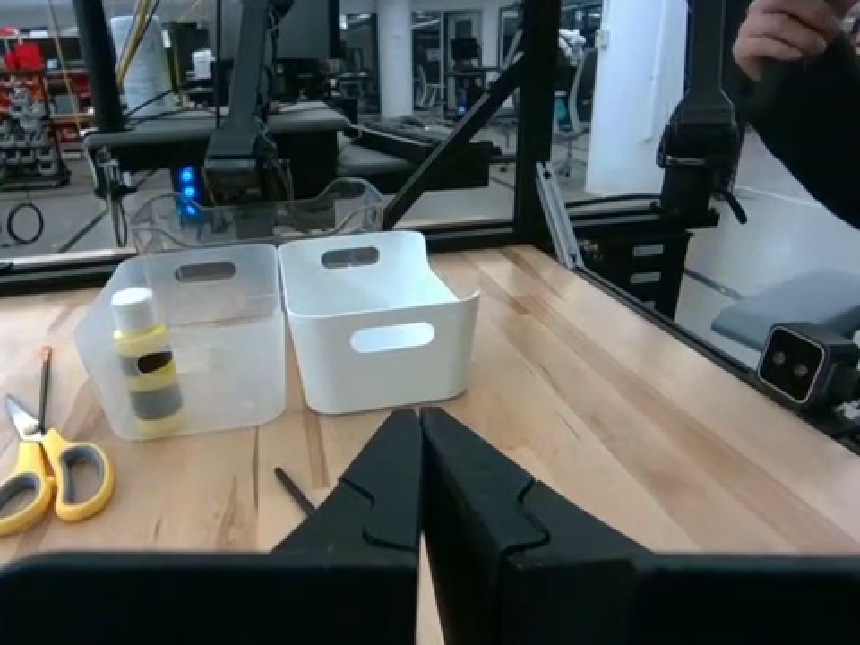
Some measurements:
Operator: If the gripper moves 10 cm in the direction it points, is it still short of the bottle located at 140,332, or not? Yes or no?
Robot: Yes
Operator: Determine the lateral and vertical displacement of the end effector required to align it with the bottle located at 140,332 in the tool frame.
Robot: It's 15.8 cm left and 7.4 cm down in the gripper's frame.
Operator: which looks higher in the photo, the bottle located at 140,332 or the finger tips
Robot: In the photo, the bottle located at 140,332 appears higher than the finger tips.
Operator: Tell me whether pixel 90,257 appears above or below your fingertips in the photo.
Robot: In the photo, pixel 90,257 is above the fingertips.
